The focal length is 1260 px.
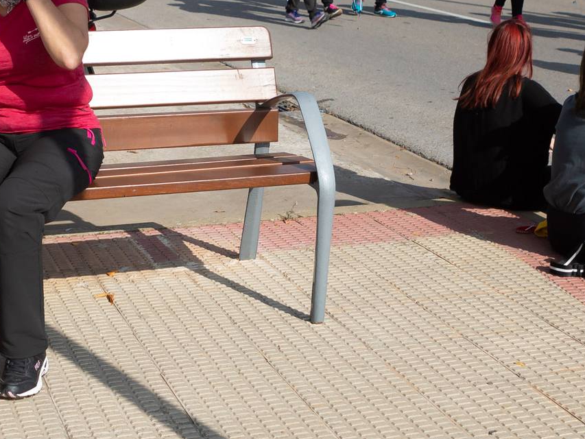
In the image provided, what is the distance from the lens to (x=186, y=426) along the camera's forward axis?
12.6ft

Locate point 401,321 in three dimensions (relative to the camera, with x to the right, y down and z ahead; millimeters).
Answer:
(406, 377, 4759)

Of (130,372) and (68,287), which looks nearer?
(130,372)

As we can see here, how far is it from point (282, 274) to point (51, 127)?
1.33m

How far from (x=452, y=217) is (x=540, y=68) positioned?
205 inches

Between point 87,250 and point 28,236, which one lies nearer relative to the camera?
point 28,236

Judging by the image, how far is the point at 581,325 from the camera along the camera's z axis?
478 centimetres

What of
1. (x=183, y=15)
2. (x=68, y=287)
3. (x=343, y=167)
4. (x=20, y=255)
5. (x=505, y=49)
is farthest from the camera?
(x=183, y=15)

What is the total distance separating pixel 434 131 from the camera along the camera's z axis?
28.2 feet

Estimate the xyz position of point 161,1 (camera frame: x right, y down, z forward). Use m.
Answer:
(-1.68, -2.79, 15.86)

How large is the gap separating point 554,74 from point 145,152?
4453mm

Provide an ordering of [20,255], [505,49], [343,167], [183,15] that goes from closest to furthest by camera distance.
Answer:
1. [20,255]
2. [505,49]
3. [343,167]
4. [183,15]

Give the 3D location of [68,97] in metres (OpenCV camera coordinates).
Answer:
(-0.78, -0.43, 4.36)

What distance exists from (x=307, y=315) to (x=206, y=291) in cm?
46

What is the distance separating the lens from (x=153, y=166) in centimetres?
492

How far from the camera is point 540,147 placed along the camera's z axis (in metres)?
6.06

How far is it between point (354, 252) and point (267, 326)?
983mm

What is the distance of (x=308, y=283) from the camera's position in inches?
203

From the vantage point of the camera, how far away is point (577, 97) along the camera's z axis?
5.26m

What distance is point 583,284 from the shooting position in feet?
17.2

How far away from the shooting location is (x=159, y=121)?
16.2 feet

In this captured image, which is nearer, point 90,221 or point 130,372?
point 130,372

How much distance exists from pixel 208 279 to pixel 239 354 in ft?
2.67
